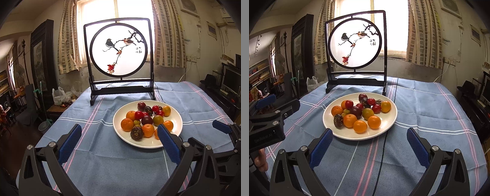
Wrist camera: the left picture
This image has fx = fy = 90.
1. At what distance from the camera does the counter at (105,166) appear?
Maybe 195mm.
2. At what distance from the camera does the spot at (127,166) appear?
Maybe 191mm.
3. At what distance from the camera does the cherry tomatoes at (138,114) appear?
Maybe 306mm.
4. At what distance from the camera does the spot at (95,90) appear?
Maybe 537mm.
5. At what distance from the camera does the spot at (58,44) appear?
Maybe 824mm.
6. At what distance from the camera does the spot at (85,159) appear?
Maybe 209mm.
